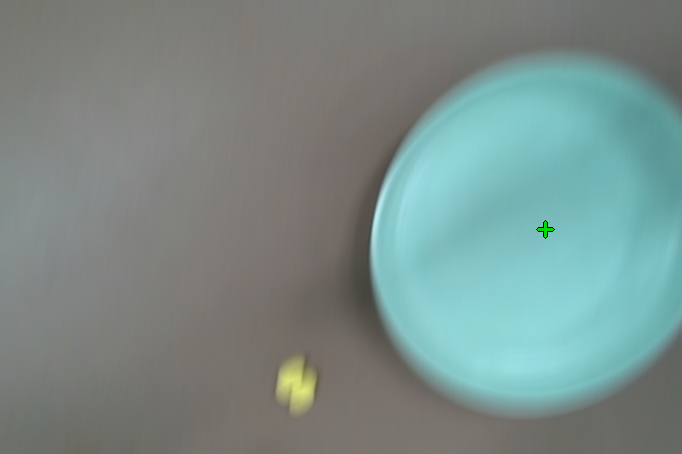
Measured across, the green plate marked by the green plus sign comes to twenty centimetres.
